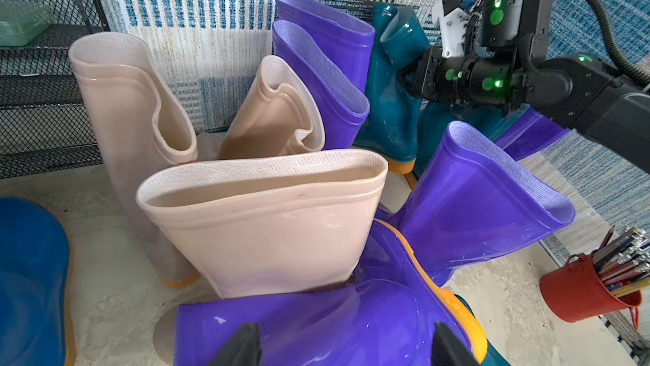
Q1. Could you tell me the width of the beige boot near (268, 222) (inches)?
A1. 5.8

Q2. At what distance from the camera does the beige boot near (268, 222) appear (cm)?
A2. 19.6

